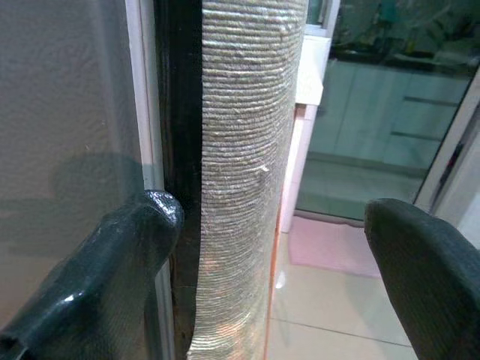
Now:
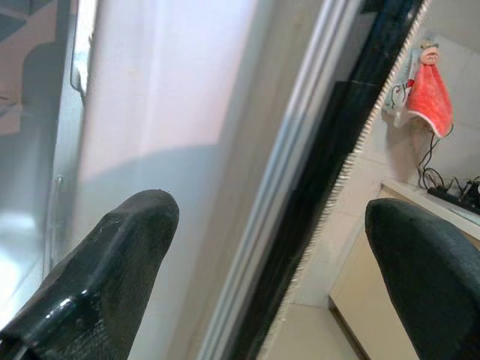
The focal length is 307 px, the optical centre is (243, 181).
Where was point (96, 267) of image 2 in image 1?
on the gripper
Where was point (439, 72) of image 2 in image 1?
out of view
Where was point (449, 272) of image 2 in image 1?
on the gripper
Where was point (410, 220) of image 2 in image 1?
on the gripper
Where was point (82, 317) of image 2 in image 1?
on the gripper
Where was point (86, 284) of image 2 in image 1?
on the gripper
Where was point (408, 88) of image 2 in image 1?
out of view
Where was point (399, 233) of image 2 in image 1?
on the gripper
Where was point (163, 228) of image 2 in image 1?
on the gripper
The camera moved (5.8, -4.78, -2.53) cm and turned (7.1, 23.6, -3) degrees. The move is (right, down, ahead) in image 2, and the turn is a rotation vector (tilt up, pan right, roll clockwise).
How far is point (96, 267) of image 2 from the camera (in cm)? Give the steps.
Match in image 1: it moves with the camera, so can't triangulate
Depth by eye ≈ 6.0 cm
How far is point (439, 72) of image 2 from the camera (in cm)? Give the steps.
Match in image 1: out of view, so can't triangulate
Depth by eye ≈ 90.9 cm
